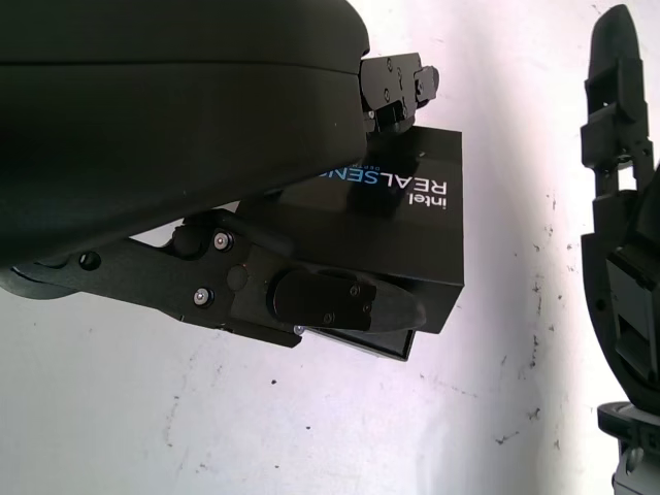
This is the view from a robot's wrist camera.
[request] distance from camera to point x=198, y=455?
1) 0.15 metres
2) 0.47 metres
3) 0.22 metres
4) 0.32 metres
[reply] 3) 0.22 metres
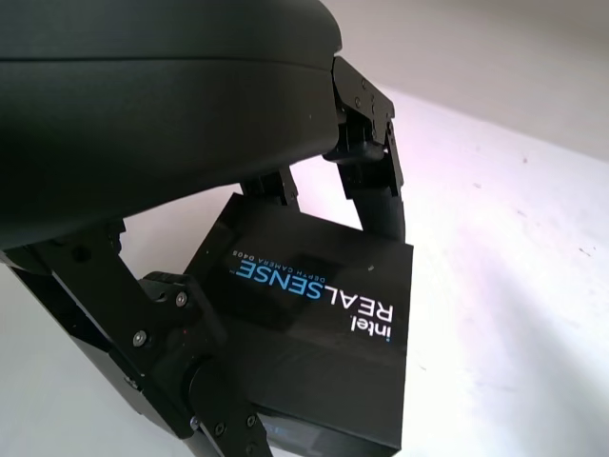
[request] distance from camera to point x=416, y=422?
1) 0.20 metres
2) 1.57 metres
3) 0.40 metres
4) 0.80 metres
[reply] 1) 0.20 metres
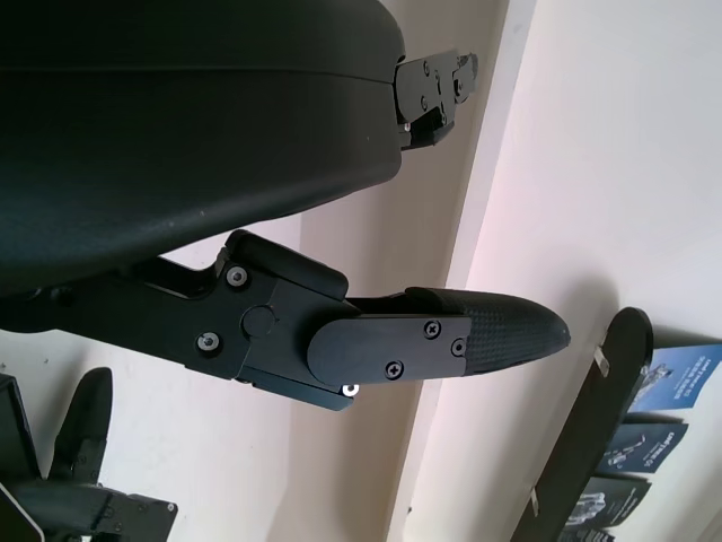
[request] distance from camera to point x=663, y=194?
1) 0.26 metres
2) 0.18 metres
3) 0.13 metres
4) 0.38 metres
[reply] 1) 0.26 metres
